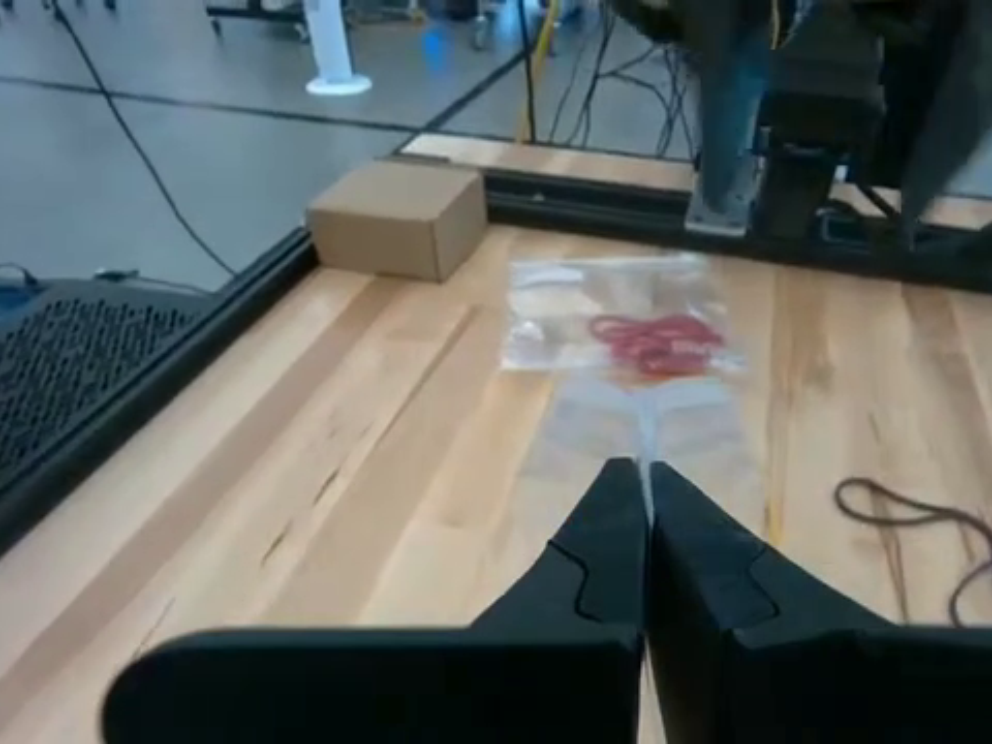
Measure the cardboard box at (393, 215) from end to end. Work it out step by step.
Physical size ≈ 14.0 cm
Edges: (312, 206), (486, 227)
Size in pixels = √((486 - 312)² + (227 - 206)²) = 175 px
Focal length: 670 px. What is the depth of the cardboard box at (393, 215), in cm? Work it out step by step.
Depth = focal length × physical size / size in pixels = 670 × 14.0 / 175 = 53.6 cm
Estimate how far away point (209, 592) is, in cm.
31.4
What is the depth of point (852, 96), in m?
0.461
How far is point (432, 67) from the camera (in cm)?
360.5
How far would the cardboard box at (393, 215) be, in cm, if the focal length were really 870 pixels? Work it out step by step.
Depth = focal length × physical size / size in pixels = 870 × 14.0 / 175 = 69.6 cm
